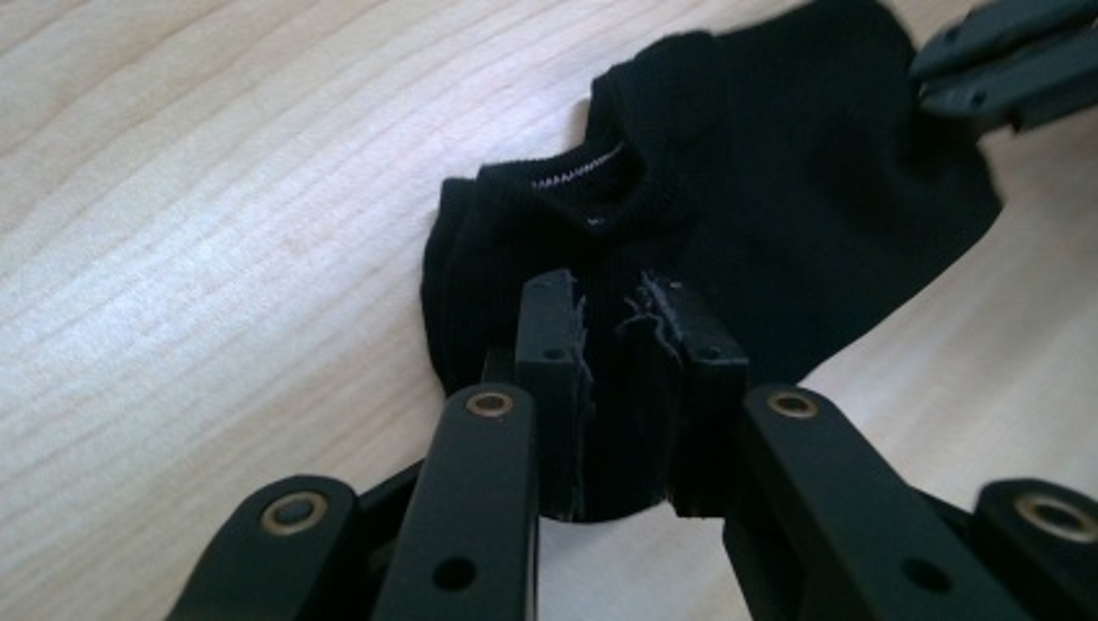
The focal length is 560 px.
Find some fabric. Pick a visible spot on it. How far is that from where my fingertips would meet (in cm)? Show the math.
Where the fingertips would meet: at (599, 320), depth ≈ 11.2 cm
Fabric: at (760, 179), depth ≈ 12.9 cm
Forward = object depth − fingertip depth = 12.9 − 11.2 = 1.7 cm
Right of the fingertips ≈ 3.9 cm
Down from the fingertips ≈ -3.2 cm
Distance = √(forward² + right² + down²) = √(1.7² + 3.9² + (-3.2)²) = 5.3 cm
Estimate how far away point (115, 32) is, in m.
0.109
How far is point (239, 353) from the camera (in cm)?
10.7
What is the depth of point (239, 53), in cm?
11.5
